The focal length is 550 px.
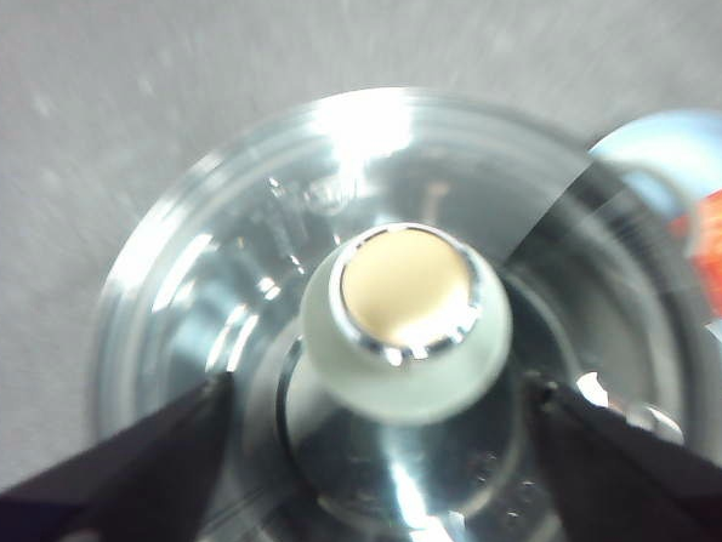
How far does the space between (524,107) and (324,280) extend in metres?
0.319

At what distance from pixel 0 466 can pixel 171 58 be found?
334mm

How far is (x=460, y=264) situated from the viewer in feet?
0.535

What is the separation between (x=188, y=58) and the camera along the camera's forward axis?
475 millimetres

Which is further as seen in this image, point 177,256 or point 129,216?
point 129,216

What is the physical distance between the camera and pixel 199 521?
0.112 m

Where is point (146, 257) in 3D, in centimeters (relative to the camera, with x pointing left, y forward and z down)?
(9.3, 24.2, -0.6)

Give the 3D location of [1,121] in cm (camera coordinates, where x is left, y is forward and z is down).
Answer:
(29.3, 46.2, -12.2)

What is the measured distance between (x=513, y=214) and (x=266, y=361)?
0.486 feet

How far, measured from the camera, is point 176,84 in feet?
1.522

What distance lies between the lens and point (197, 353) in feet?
0.840

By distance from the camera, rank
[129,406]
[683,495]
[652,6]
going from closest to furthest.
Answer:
1. [683,495]
2. [129,406]
3. [652,6]

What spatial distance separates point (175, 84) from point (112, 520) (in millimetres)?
443

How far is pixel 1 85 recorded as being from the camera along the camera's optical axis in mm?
480

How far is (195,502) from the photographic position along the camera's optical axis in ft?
0.358

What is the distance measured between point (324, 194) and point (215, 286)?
6.9 centimetres

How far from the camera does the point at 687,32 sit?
0.458m

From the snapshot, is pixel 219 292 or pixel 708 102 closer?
pixel 219 292

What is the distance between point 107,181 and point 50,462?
8.03 inches

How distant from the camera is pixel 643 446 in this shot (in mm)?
90

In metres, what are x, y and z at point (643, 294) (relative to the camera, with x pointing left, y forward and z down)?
(-0.120, 0.232, 0.010)

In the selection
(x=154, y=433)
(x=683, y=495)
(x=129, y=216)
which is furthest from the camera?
(x=129, y=216)

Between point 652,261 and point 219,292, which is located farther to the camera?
point 219,292
